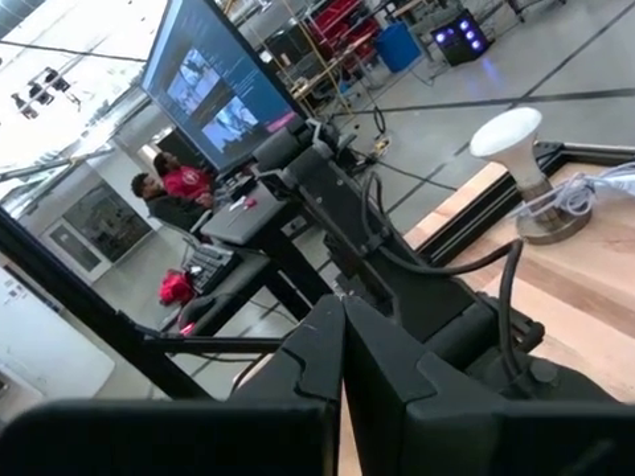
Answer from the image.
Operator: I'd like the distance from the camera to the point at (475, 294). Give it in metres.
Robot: 0.34
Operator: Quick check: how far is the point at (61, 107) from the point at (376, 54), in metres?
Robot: 3.76
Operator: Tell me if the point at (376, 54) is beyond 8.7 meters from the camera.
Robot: no
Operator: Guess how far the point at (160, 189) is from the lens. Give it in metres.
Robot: 3.44
